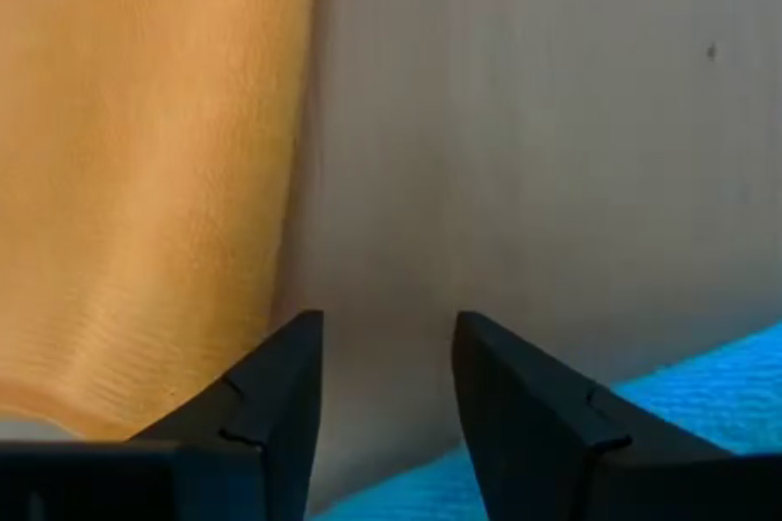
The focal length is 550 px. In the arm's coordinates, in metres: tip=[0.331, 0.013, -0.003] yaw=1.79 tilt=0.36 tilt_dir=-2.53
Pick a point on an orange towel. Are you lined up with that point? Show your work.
Orange towel: at (48, 154)
Where the gripper would land: (394, 335)
Error right in the image ~ -0.074 m
Error up in the image ~ 0.038 m
Image right, in the arm's axes = (cos(yaw), sin(yaw)) = (cos(1.79), sin(1.79)) = (-0.217, 0.976)
Image up, in the arm's axes = (-sin(yaw), cos(yaw)) = (-0.976, -0.217)
Move = error right * image right + error up * image up = -0.074 * (-0.217, 0.976) + 0.038 * (-0.976, -0.217) = (-0.021, -0.080) m
Goal = tip + move = (0.331, 0.013) + (-0.021, -0.080) = (0.310, -0.067) m
Distance to move = sqrt((-0.021)**2 + (-0.080)**2) = 0.083 m
Lined up (within 0.02 m)? 0.083 >= 0.02, so no
